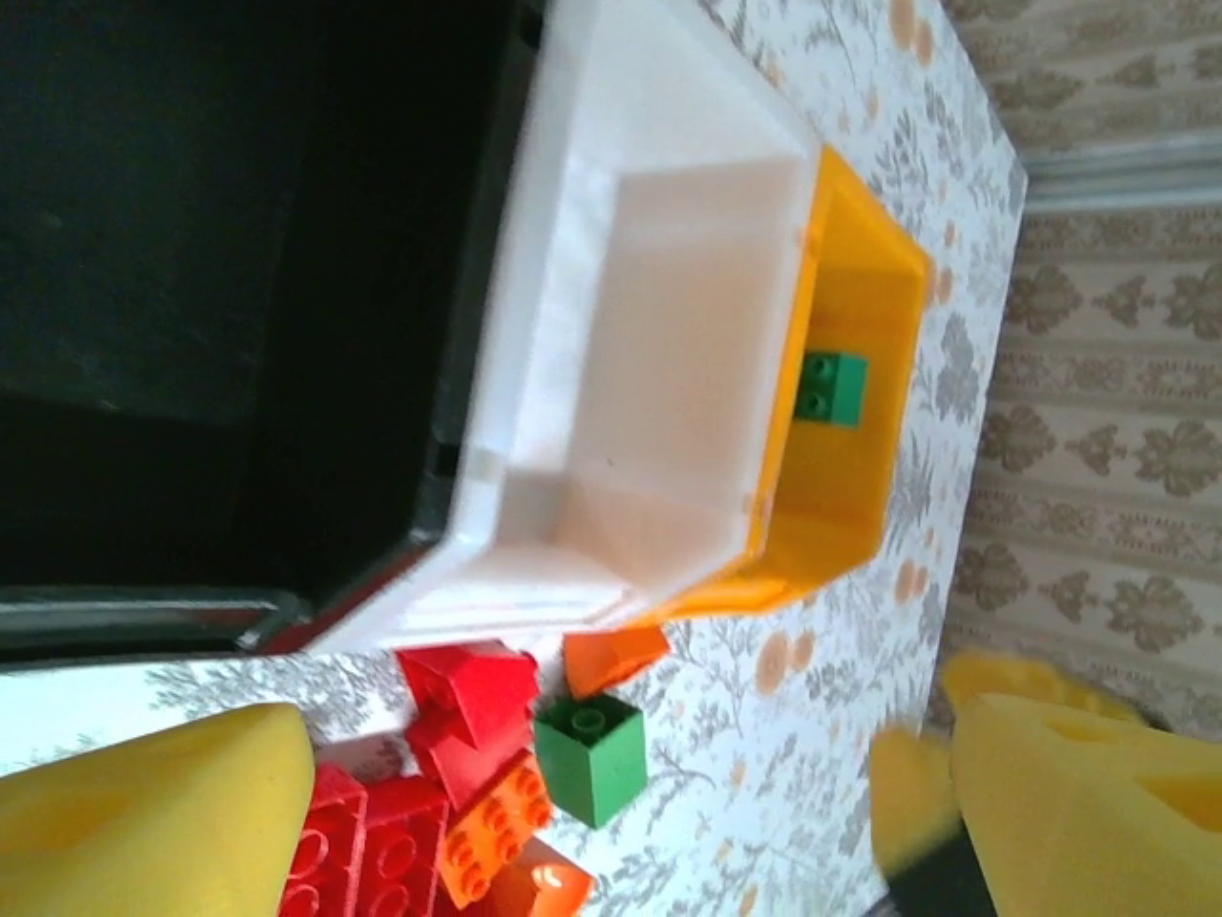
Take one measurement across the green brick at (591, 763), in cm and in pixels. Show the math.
Actual size ≈ 4.7 cm
Opposite edges: (588, 700), (594, 826)
Apparent size = sqrt((594 - 588)^2 + (826 - 700)^2) = 126 px
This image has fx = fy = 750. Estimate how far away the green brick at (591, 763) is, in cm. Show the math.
Depth = focal length * actual size / apparent size = 750 * 4.7 / 126 = 28.0 cm
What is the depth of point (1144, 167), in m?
0.671
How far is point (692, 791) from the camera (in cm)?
40.0
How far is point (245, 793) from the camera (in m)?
0.080
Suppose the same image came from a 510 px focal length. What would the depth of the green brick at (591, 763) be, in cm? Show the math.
Depth = focal length * actual size / apparent size = 510 * 4.7 / 126 = 19.0 cm
